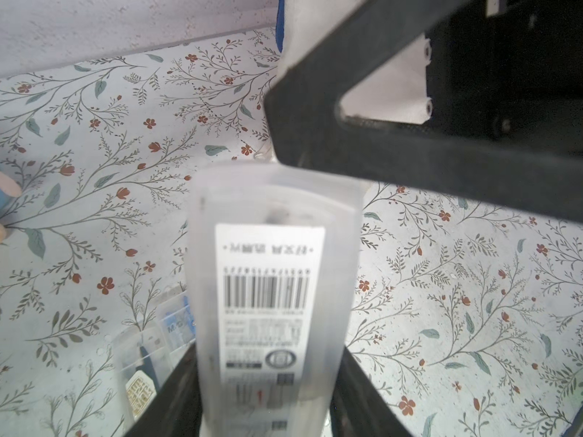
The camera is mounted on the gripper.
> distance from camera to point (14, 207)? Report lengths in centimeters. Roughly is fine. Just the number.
25
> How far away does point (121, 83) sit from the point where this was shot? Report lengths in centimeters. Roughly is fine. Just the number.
34
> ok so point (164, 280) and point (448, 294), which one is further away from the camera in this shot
point (448, 294)
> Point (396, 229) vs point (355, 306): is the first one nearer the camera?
No
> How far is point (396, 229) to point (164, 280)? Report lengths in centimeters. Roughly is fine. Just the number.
30
